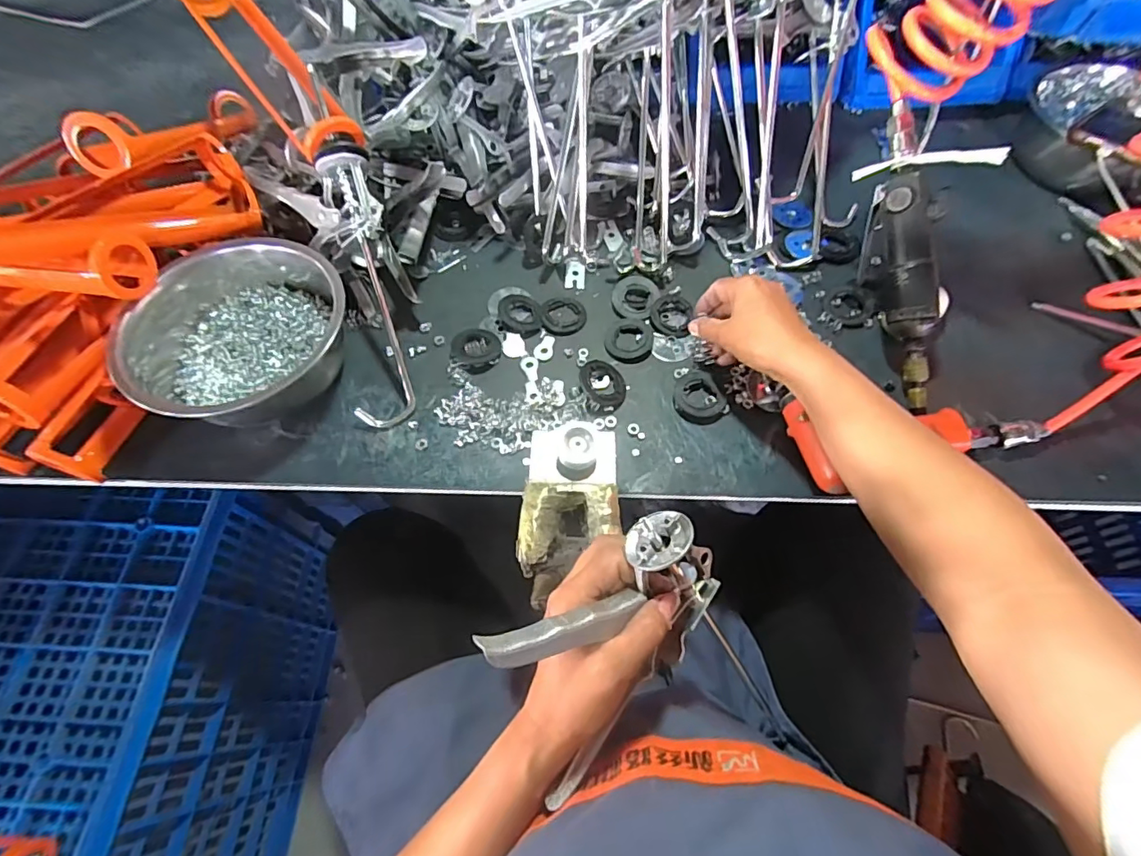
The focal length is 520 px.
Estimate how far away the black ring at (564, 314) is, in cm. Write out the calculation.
Opposite edges: (540, 316), (586, 316)
Physical size ≈ 4.7 cm
Size in the image = 586 − 540 = 46 px
Depth = focal length × physical size ÷ size in the image = 520 × 4.7 ÷ 46 = 53.1 cm
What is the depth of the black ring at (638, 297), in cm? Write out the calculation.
Opposite edges: (611, 295), (659, 295)
Physical size ≈ 5.0 cm
Size in the image = 659 − 611 = 48 px
Depth = focal length × physical size ÷ size in the image = 520 × 5.0 ÷ 48 = 54.2 cm
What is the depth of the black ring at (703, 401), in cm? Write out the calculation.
Opposite edges: (672, 399), (726, 399)
Physical size ≈ 5.1 cm
Size in the image = 726 − 672 = 54 px
Depth = focal length × physical size ÷ size in the image = 520 × 5.1 ÷ 54 = 49.1 cm
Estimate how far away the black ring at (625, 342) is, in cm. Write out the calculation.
Opposite edges: (604, 341), (653, 341)
Physical size ≈ 4.8 cm
Size in the image = 653 − 604 = 49 px
Depth = focal length × physical size ÷ size in the image = 520 × 4.8 ÷ 49 = 50.9 cm
